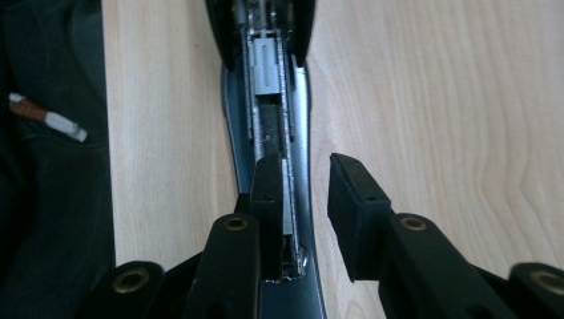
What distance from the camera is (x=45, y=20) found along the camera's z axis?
0.264 meters

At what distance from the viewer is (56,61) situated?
26.0 centimetres

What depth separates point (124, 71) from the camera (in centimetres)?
18.1

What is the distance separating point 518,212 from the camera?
7.01 inches

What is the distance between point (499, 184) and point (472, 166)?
0.020 meters

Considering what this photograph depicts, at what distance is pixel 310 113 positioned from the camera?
176 mm

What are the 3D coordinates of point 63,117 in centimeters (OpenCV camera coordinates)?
(-19.3, -3.7, 25.3)

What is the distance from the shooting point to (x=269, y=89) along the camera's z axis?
140mm

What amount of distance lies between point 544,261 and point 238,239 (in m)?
0.208

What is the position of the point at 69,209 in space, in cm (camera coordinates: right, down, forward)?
(-17.7, 4.2, 24.1)

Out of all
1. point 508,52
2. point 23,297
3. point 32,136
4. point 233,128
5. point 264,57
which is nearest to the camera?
point 264,57

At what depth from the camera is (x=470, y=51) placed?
19.0 cm

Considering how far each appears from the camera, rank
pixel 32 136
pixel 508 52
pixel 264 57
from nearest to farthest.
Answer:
pixel 264 57 < pixel 508 52 < pixel 32 136

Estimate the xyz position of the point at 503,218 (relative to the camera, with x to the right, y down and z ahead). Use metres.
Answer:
(0.137, 0.037, 0.177)

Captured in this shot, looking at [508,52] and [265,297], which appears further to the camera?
[508,52]

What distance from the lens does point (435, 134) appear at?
0.182 metres

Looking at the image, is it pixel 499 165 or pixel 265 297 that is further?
pixel 499 165

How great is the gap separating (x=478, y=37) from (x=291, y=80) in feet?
0.452

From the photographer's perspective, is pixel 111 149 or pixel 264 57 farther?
pixel 111 149

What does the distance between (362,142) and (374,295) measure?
0.300 feet

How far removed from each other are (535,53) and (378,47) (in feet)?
0.347

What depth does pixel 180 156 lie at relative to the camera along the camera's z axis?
0.576 ft

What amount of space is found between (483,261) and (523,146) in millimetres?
77
